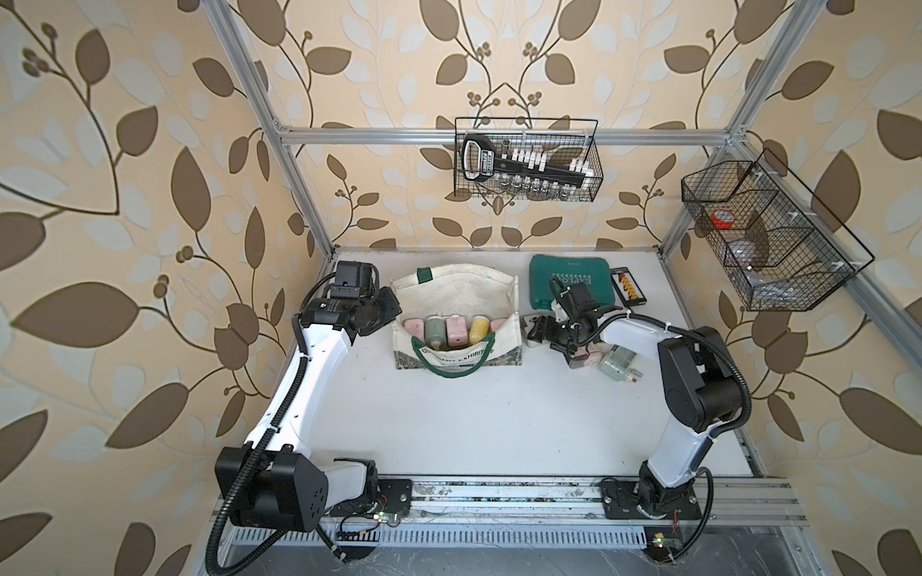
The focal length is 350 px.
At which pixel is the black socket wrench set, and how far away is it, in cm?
(511, 170), 86.5 cm
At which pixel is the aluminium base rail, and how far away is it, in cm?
(452, 499), 76.3 cm
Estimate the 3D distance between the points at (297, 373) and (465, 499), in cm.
50.8
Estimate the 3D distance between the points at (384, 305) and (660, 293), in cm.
85.8
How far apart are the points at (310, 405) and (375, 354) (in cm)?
52.5
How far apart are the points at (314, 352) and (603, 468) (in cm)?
68.1
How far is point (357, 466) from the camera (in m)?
0.636
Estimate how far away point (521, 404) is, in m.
0.887
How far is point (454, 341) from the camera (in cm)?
93.3
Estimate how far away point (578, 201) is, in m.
0.902
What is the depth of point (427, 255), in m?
1.206
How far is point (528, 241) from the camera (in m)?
1.230
